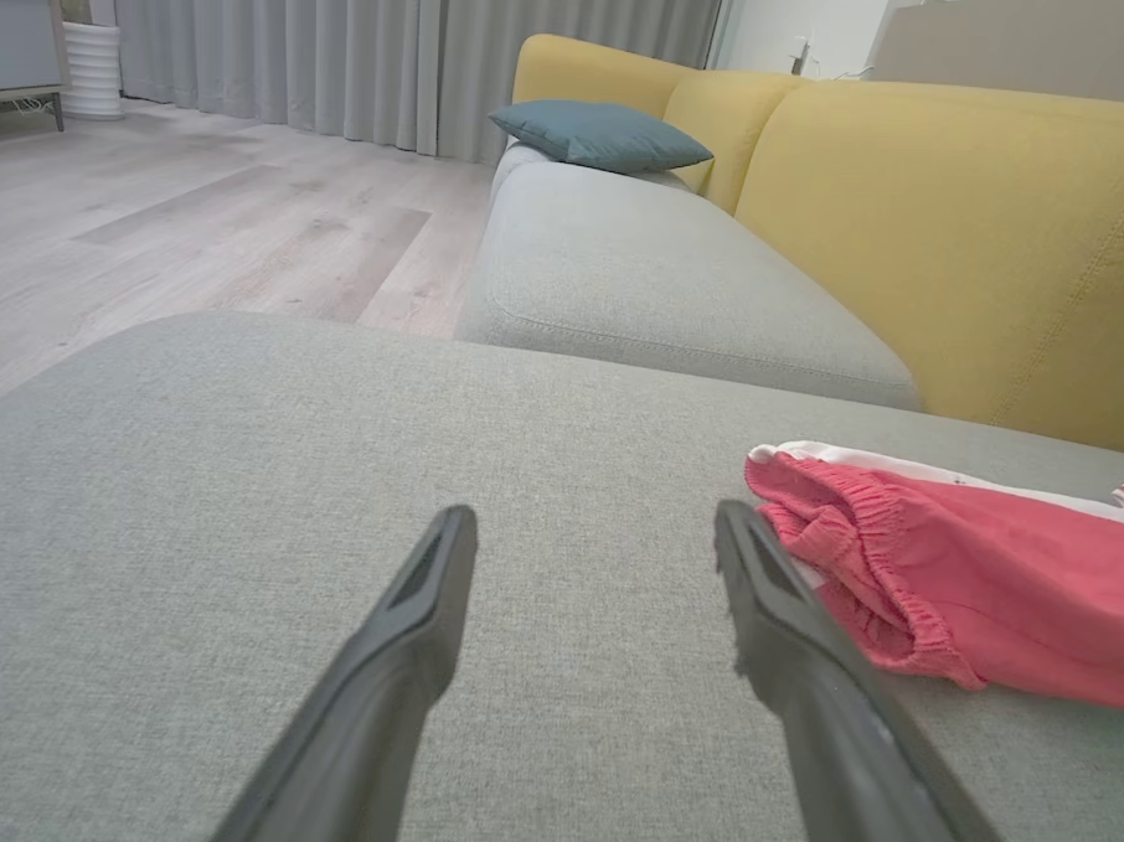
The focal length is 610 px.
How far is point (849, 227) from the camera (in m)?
1.033
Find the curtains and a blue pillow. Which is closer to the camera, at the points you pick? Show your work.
Curtains: at (395, 57), depth ≈ 315.4 cm
Blue pillow: at (599, 133), depth ≈ 159.5 cm
Compare the depths: 159.5 < 315.4
Closer: blue pillow
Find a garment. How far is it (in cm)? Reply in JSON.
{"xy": [1039, 616], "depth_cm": 23.1}
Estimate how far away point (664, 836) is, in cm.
18.5
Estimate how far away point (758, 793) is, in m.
0.200
